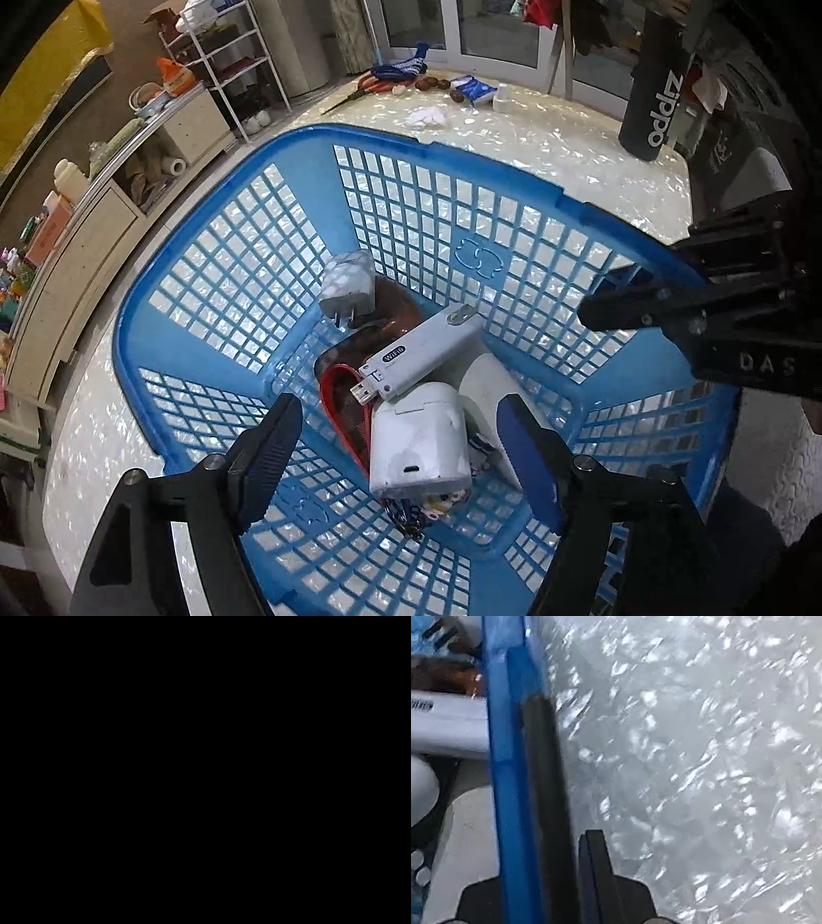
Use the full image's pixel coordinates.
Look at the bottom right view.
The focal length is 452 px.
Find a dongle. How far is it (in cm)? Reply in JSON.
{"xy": [432, 721], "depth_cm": 20.2}
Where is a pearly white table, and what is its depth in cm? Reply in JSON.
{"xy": [770, 640], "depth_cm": 22.3}
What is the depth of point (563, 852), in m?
0.077
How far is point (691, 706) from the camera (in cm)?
22.2
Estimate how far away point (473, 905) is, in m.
0.088
